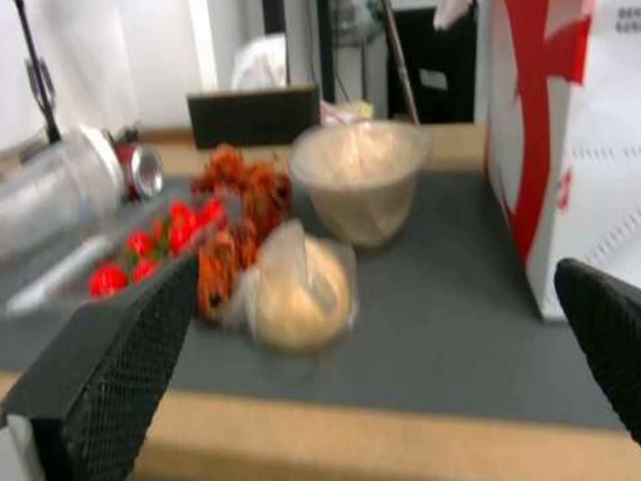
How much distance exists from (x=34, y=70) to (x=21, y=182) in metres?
0.407

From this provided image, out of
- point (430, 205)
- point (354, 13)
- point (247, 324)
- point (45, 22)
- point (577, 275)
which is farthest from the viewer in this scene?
point (354, 13)

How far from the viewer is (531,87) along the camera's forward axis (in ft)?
1.020

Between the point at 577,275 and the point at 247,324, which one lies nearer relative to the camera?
the point at 577,275

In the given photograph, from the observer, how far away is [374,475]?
0.223 metres

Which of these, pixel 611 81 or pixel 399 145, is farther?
pixel 399 145

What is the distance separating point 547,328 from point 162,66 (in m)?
0.791

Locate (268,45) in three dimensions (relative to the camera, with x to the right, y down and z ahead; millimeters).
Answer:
(-93, -264, 787)

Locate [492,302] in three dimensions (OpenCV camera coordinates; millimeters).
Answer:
(135, 37, 332)

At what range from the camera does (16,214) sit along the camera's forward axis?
1.630 feet

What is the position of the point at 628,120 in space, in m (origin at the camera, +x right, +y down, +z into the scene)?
(0.190, -0.055, 0.257)

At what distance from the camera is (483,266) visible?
0.378 metres

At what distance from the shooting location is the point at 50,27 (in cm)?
93.6

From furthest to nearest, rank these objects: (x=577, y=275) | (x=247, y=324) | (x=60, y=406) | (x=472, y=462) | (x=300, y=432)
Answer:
(x=247, y=324) → (x=300, y=432) → (x=472, y=462) → (x=577, y=275) → (x=60, y=406)

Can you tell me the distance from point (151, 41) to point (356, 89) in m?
1.145

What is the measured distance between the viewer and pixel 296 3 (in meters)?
1.147

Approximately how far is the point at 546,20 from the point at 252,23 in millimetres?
837

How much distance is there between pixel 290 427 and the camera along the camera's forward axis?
0.258 meters

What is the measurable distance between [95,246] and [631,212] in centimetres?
51.0

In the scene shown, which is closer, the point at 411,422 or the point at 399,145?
the point at 411,422

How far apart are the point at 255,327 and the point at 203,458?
8.4 centimetres

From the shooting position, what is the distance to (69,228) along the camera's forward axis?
0.543 m

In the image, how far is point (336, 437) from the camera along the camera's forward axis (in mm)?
246
